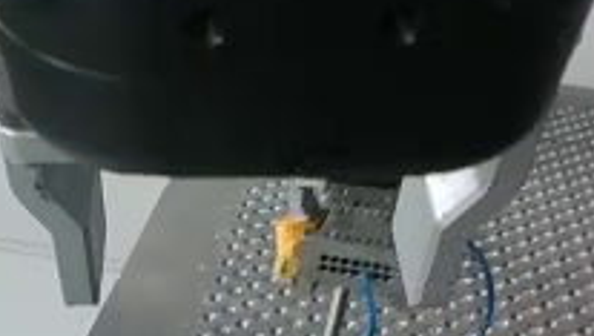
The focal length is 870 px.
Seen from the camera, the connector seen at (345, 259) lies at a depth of 14.9 inches.
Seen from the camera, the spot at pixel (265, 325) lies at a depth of 19.9 inches.
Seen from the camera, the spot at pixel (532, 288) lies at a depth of 23.0 inches.
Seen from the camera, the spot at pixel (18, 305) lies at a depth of 61.1 inches.
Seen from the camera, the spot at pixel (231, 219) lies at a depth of 23.8 inches.
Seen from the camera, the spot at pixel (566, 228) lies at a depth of 26.0 inches.
